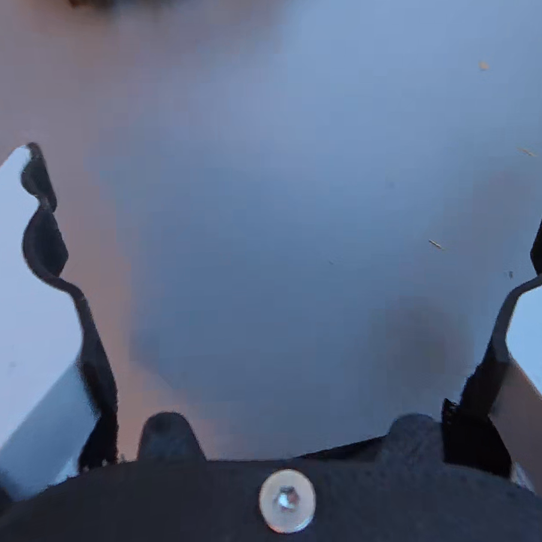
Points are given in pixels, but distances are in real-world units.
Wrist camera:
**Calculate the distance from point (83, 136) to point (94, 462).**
0.098 metres

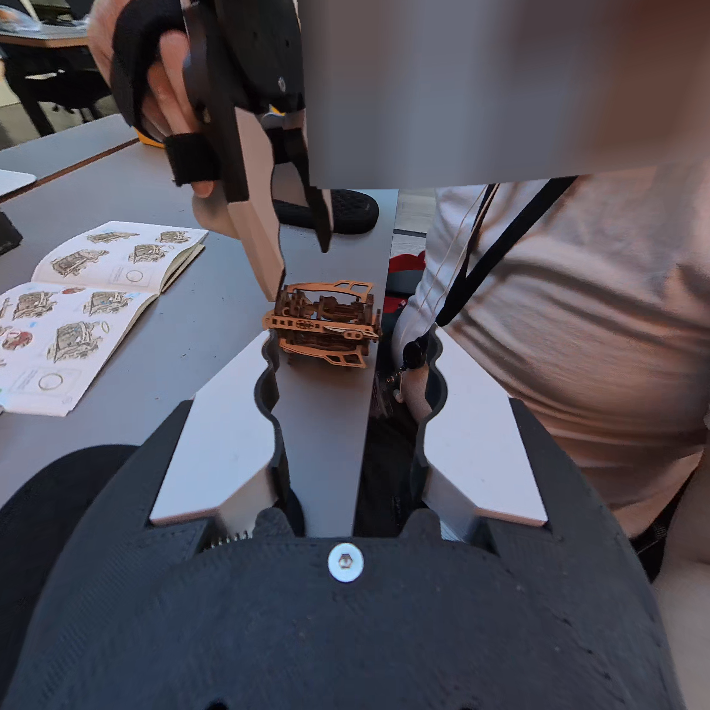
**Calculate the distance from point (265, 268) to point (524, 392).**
0.225 metres

